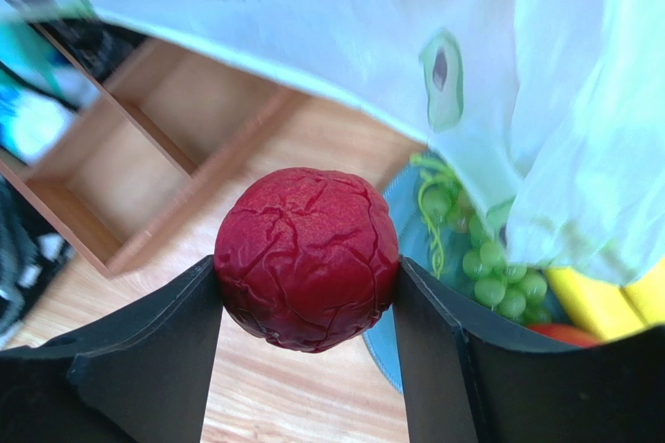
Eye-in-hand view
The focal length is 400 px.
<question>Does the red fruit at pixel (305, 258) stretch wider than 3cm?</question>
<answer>Yes</answer>
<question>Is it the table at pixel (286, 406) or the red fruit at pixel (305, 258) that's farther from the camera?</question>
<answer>The table.</answer>
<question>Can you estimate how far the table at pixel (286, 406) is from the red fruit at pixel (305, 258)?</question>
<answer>The distance is about 235mm.</answer>
